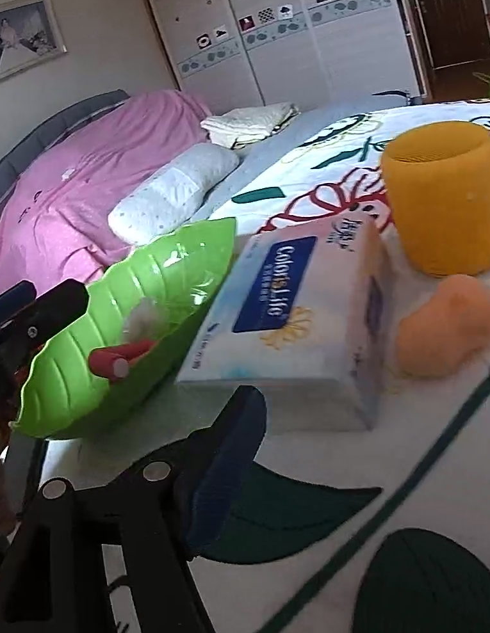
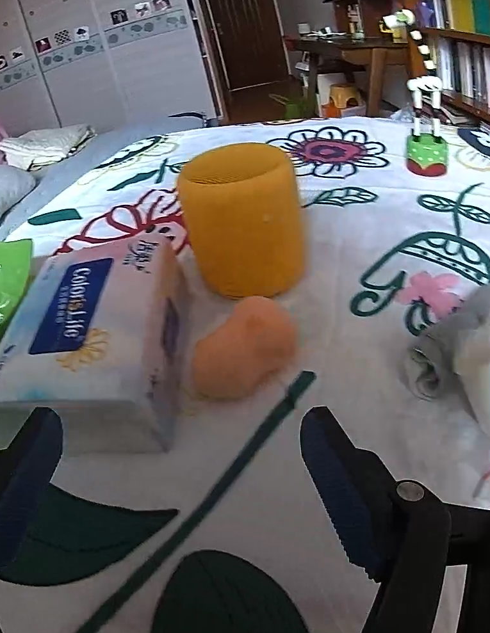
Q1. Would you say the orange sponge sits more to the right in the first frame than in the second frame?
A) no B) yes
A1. B

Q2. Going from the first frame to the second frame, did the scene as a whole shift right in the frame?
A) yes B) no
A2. B

